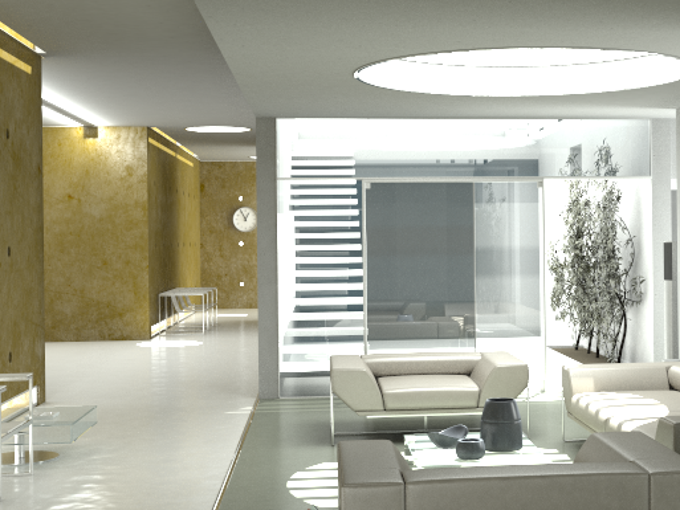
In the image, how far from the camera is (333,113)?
36.2 ft

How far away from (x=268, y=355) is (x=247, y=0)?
6.03 m

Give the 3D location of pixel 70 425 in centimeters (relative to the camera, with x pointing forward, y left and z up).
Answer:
(817, 179, -115)

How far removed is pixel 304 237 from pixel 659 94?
146 inches

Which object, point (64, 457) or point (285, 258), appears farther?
point (285, 258)

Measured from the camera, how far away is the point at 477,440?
277 inches

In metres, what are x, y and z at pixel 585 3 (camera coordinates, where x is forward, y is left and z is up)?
(5.81, -1.23, 1.27)

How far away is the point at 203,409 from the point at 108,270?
8.16 m

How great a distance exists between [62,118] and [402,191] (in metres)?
7.63

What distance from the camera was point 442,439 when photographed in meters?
7.26

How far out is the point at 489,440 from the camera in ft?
23.6

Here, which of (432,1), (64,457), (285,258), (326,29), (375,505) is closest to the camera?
(375,505)

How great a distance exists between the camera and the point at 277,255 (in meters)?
11.4

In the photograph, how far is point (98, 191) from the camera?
18.5 meters

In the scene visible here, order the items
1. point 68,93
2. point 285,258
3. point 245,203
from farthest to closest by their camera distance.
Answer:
point 245,203 → point 68,93 → point 285,258

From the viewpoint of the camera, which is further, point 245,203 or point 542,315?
point 245,203

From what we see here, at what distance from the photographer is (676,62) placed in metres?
8.58

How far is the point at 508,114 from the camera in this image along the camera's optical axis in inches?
439

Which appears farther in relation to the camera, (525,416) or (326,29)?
(525,416)

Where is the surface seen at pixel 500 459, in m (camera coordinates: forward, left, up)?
(6.97, -0.96, -1.22)

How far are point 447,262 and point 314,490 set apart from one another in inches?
181

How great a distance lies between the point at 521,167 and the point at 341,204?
1809mm

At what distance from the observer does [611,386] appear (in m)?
8.27
